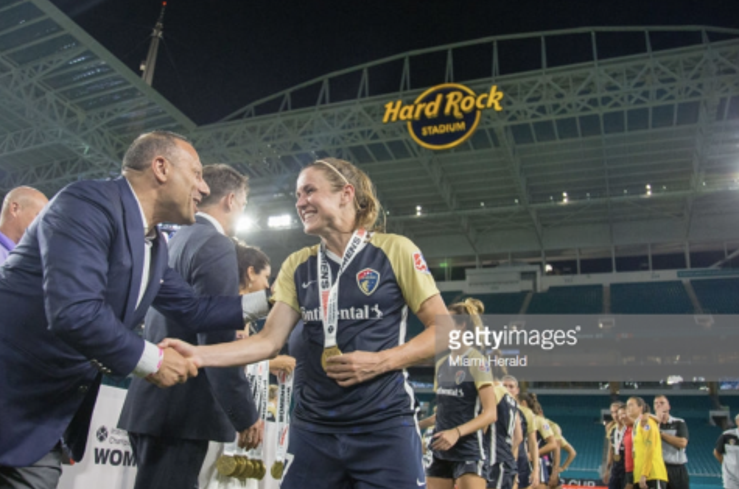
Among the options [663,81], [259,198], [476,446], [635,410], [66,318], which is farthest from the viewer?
[259,198]

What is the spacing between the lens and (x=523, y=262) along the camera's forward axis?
32571 millimetres

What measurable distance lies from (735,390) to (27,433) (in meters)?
30.9

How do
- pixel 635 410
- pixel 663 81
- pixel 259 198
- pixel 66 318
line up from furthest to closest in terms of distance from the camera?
pixel 259 198 > pixel 663 81 > pixel 635 410 > pixel 66 318

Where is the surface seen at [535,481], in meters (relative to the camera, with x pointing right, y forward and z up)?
(2.28, 8.40, -3.26)

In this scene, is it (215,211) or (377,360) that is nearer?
(377,360)

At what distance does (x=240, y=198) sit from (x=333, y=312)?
1.35 meters

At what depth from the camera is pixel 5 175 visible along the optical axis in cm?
2428

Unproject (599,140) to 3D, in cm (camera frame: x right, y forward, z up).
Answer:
(851, 2270, 384)

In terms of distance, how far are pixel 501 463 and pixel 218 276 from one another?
12.4ft

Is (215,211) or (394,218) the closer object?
(215,211)

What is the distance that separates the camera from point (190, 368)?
7.49 feet

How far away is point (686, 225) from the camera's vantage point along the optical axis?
96.0 ft

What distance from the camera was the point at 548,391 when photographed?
100ft

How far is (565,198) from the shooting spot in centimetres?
2714

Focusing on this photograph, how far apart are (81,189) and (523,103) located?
17403mm

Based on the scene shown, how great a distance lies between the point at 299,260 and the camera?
8.89ft

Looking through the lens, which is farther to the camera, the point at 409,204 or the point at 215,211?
the point at 409,204

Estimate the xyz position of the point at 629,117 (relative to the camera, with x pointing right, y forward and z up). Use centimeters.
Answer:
(910, 2157, 446)

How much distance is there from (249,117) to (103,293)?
19.6 metres

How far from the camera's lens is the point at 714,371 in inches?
1052

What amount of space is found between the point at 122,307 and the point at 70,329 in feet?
1.18

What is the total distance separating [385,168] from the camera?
24937mm
